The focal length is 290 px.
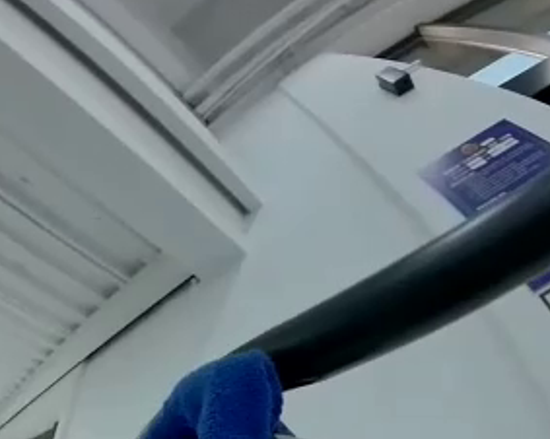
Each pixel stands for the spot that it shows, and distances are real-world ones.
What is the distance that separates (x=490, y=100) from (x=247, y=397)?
1.07 metres

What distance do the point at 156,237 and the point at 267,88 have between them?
2.37 meters

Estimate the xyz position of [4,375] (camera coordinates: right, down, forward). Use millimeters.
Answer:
(-2407, 1245, 1718)

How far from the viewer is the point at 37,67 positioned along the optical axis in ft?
2.25

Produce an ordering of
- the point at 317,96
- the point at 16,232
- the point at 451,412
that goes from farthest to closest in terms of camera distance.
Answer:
1. the point at 317,96
2. the point at 16,232
3. the point at 451,412

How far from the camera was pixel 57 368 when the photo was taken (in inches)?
58.82

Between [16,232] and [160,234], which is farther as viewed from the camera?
[16,232]

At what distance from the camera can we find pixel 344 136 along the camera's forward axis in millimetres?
1197

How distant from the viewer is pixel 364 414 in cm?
43.7

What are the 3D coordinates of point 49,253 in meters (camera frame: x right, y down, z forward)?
(-1.139, 0.119, 1.248)

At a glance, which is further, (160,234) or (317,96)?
(317,96)

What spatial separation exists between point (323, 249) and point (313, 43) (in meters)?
2.62

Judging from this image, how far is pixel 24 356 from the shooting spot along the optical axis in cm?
161.7

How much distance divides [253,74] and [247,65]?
108 mm

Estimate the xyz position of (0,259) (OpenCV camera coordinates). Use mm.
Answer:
(-1478, 130, 1210)

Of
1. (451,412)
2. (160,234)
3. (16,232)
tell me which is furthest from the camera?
(16,232)

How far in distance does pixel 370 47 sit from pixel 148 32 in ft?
6.90

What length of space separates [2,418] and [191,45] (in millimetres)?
4348

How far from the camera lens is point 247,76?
282.2cm

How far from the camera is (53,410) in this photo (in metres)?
1.63

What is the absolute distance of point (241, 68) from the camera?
280.4cm

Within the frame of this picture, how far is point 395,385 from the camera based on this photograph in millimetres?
448

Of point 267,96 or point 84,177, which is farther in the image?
point 267,96
